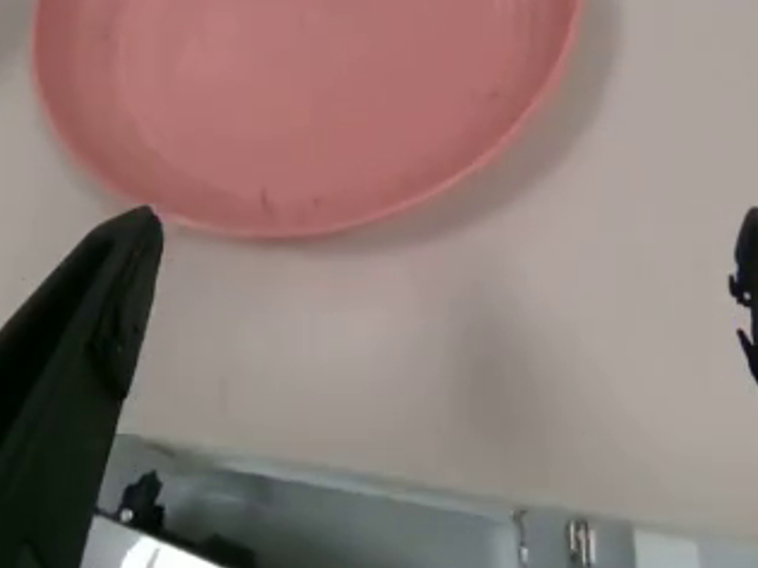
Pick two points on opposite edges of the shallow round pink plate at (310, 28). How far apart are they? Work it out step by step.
Actual span ≈ 16.7 cm
Opposite edges: (37, 28), (574, 28)
Span in the image = 574 - 37 = 537 px
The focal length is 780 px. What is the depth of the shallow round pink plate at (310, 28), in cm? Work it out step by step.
Distance from the camera = focal length × actual span / span in the image = 780 × 16.7 / 537 = 24.3 cm
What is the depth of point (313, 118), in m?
0.238
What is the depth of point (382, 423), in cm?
19.9
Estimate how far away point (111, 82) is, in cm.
25.2
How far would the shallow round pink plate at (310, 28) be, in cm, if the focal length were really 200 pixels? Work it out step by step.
Distance from the camera = focal length × actual span / span in the image = 200 × 16.7 / 537 = 6.2 cm
